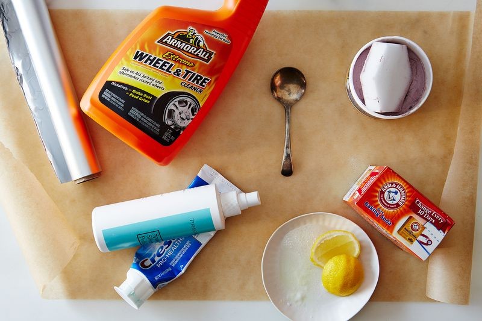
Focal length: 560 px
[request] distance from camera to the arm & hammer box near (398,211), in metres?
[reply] ~0.698 m
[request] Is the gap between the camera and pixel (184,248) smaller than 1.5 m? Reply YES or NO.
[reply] YES
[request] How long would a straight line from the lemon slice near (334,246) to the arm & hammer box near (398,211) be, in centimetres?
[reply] ~9.6 cm
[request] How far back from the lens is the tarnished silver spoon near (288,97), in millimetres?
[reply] ~754 mm
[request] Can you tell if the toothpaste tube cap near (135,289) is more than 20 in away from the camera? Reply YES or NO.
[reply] YES
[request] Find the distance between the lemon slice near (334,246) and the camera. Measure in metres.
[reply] ~0.734 m
